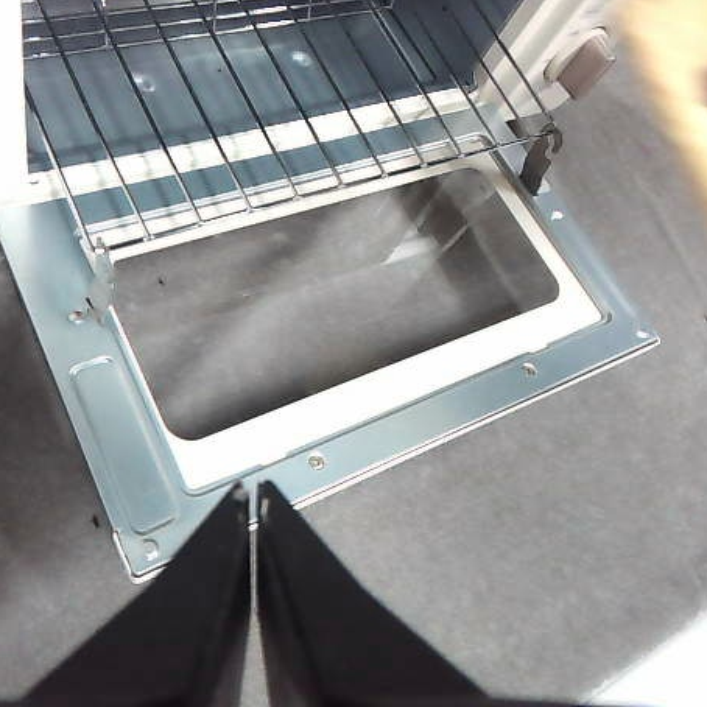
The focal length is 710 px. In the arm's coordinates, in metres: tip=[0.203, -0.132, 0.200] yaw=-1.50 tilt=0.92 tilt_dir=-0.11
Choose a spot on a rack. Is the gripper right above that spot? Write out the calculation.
Rack: at (206, 91)
Going straight down, the gripper lands at: (151, 629)
Gap right in the image ≈ 0.006 m
Gap up in the image ≈ 0.260 m
Image right, in the arm's axes = (cos(yaw), sin(yaw)) = (cos(-1.50), sin(-1.50)) = (0.071, -0.997)
Image up, in the arm's axes = (-sin(yaw), cos(yaw)) = (0.997, 0.071)
Move = gap right × image right + gap up × image up = 0.006 × (0.071, -0.997) + 0.260 × (0.997, 0.071) = (0.260, 0.012) m
New position = tip + move = (0.203, -0.132) + (0.260, 0.012) = (0.463, -0.120) m
Distance to move = √(0.260² + 0.012²) = 0.260 m
Lined up (within 0.02 m)? 0.260 ≥ 0.02, so no
